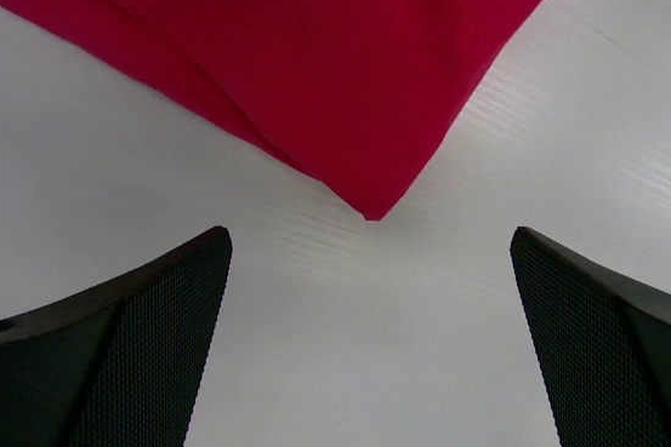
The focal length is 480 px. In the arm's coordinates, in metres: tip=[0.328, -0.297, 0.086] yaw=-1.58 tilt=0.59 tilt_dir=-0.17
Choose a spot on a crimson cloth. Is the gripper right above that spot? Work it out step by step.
Crimson cloth: pixel (329, 22)
Going straight down, the gripper lands at: (356, 184)
Offset right in the picture ≈ -0.011 m
Offset up in the picture ≈ 0.067 m
Picture right, in the arm's axes = (cos(yaw), sin(yaw)) = (cos(-1.58), sin(-1.58)) = (-0.009, -1.000)
Picture up, in the arm's axes = (-sin(yaw), cos(yaw)) = (1.000, -0.009)
Move = offset right * picture right + offset up * picture up = -0.011 * (-0.009, -1.000) + 0.067 * (1.000, -0.009) = (0.067, 0.010) m
Goal = tip + move = (0.328, -0.297) + (0.067, 0.010) = (0.395, -0.287) m
Distance to move = sqrt(0.067^2 + 0.010^2) = 0.068 m
Lined up (within 0.02 m)? 0.068 >= 0.02, so no
